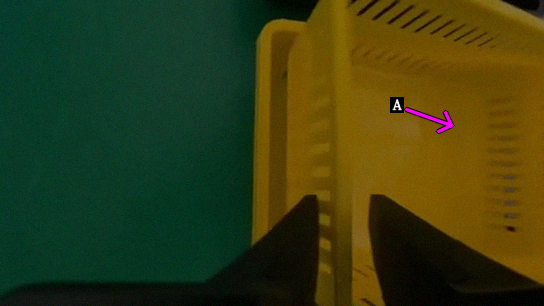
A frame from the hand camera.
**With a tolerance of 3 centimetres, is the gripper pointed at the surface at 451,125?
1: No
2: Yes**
1

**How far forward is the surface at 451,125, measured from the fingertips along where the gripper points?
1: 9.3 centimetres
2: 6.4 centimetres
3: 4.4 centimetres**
1

